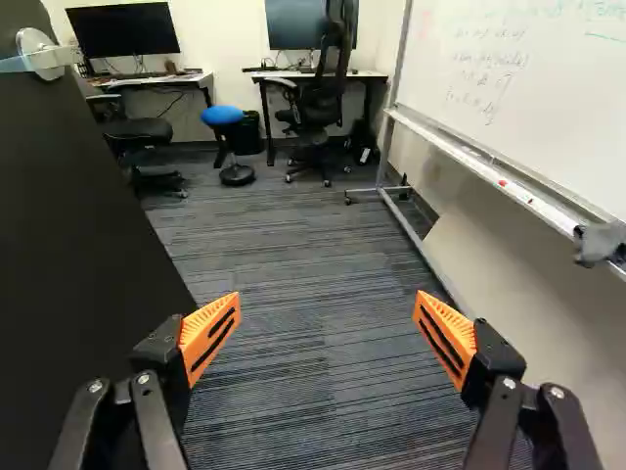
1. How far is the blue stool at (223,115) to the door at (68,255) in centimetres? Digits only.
173.0
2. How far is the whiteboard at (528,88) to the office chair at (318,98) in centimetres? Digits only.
147.2
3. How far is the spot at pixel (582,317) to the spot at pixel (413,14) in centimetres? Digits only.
153.2
